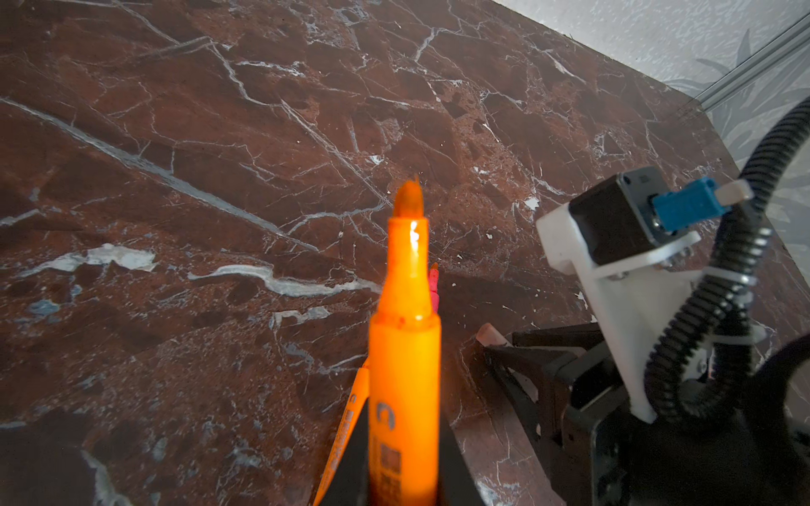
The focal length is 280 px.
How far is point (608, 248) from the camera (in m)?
0.119
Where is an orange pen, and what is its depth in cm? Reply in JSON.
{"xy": [406, 325], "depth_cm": 5.4}
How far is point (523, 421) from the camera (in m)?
0.176
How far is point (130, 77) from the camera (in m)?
0.206
